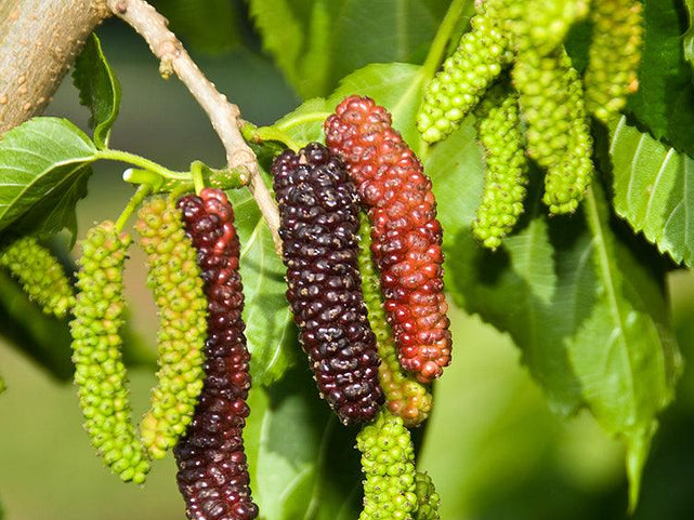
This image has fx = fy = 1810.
Prompt: Is the camera closer to the surface at 357,13 than to the long mulberry fruit at pixel 220,384? Reply YES or NO.
Response: NO

Prompt: What distance is the unripe green mulberry at pixel 172,323 from the camera at, in inches? Round it.
Response: 15

Prompt: What is the depth value of the surface at 332,7, in inches? Round it.
Response: 19

Prompt: How long would a straight line from the unripe green mulberry at pixel 172,323 to the surface at 357,13 be, in inches? Round it.
Response: 6

Prompt: Compute the depth of the surface at 337,228 in camera coordinates. (Unit: inches) Round it.
Response: 15

Prompt: Tell me the distance between the camera and the surface at 208,282. (Unit: inches) Round it.
Response: 15

Prompt: The long mulberry fruit at pixel 220,384 to the surface at 332,7, how far, in inches? Round it.
Response: 6

